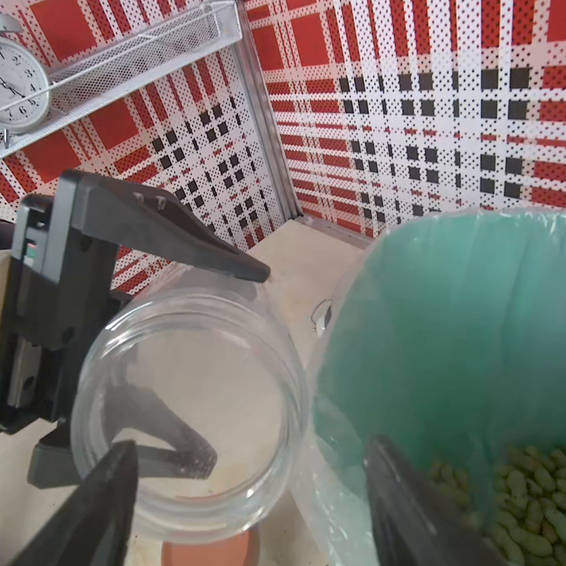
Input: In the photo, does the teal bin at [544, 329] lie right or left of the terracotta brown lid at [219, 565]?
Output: Right.
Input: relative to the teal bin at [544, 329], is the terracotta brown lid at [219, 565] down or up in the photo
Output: Down.
